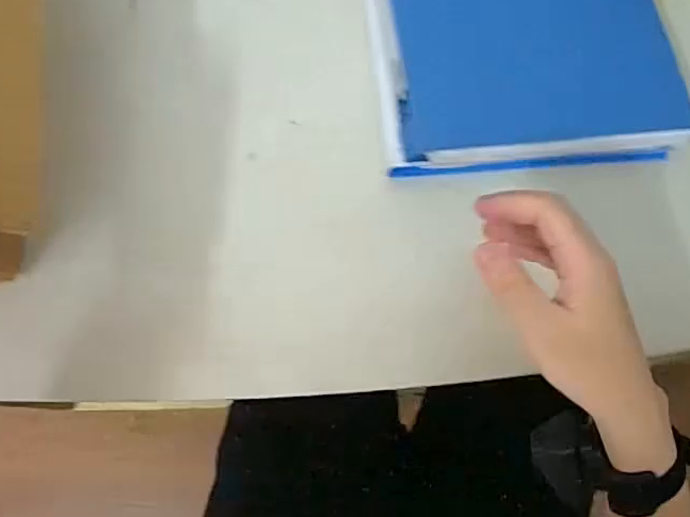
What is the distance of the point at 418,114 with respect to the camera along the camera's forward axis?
0.458m

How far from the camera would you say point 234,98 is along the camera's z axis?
0.505 meters

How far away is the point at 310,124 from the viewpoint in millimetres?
491

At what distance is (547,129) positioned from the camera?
1.496ft

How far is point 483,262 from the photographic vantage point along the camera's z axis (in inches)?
14.29

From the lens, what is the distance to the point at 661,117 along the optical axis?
0.454 meters

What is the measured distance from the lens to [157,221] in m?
0.481

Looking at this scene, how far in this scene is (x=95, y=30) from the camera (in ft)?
1.759
